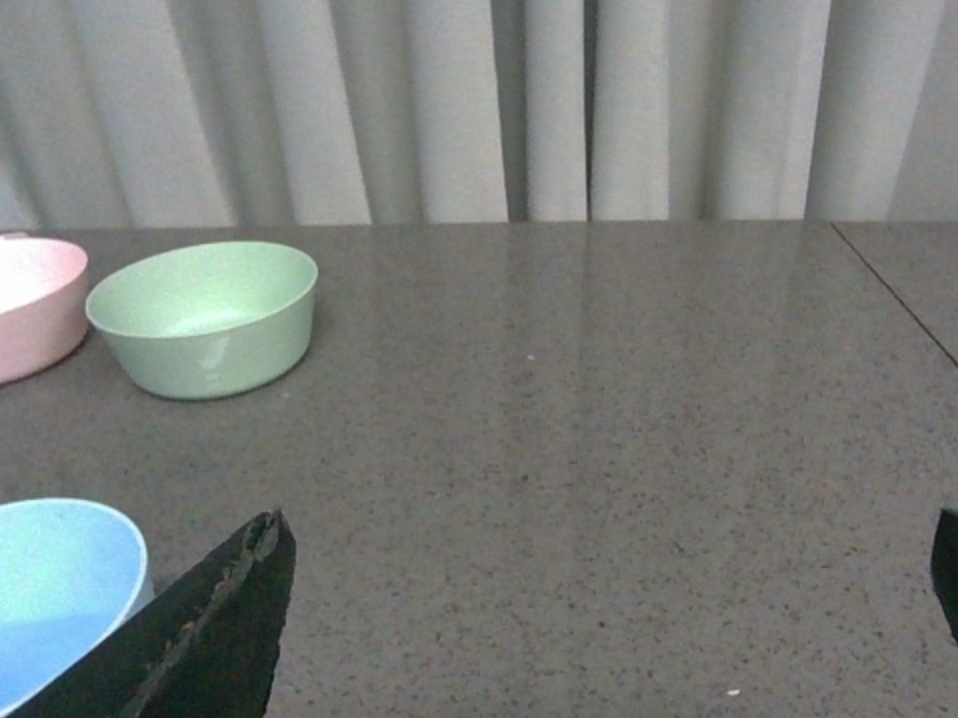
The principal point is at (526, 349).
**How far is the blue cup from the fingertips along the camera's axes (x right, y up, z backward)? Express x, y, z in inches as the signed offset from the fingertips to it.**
[-6.1, -1.8, -4.9]

